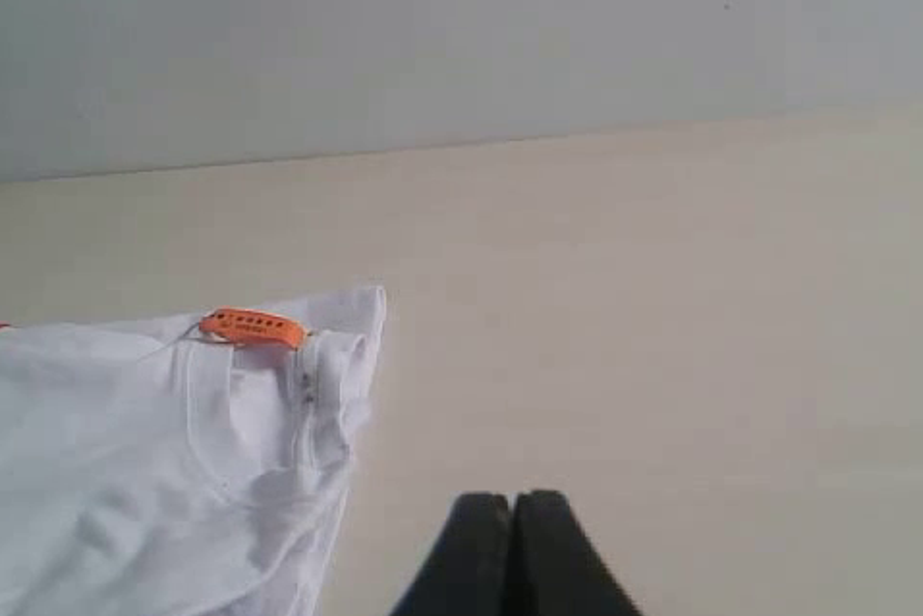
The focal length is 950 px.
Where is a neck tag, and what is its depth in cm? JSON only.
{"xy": [251, 331], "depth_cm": 44.9}
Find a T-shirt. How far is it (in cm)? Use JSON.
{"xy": [105, 512], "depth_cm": 37.1}
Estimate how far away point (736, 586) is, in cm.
33.5
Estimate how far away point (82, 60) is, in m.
0.66
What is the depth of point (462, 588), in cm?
9.1
